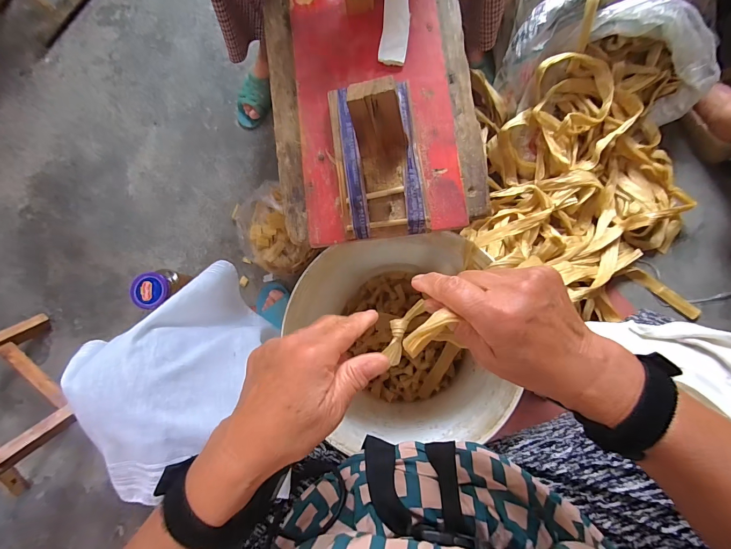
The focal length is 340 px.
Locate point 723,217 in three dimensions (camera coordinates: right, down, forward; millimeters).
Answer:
(769, -123, 738)

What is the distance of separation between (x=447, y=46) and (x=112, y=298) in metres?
0.910

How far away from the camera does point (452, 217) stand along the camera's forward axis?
0.357 meters

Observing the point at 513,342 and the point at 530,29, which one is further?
the point at 530,29

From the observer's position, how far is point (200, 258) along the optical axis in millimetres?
849

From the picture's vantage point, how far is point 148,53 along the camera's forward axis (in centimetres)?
94.5

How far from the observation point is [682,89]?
717mm

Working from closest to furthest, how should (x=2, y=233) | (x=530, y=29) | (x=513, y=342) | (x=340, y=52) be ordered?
(x=513, y=342) → (x=340, y=52) → (x=530, y=29) → (x=2, y=233)

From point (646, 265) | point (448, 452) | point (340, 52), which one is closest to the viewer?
point (448, 452)

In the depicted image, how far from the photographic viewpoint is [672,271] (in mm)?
753

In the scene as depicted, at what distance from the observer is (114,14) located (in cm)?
96.9

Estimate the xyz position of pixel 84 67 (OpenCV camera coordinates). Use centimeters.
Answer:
(-77.6, -57.0, 95.0)

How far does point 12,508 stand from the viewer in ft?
2.553

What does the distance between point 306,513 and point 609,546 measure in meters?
0.296

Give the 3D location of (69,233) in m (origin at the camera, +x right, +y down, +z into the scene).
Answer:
(-0.757, -0.104, 0.879)

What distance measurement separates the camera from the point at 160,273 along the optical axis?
68.7 centimetres

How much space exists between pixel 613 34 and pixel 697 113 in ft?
0.869

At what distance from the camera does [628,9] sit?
620mm

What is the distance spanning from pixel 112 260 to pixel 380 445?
84.3 centimetres

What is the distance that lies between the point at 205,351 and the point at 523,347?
33.5 cm

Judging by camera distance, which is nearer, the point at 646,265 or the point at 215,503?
the point at 215,503

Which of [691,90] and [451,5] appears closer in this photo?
[451,5]

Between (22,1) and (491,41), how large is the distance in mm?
1309
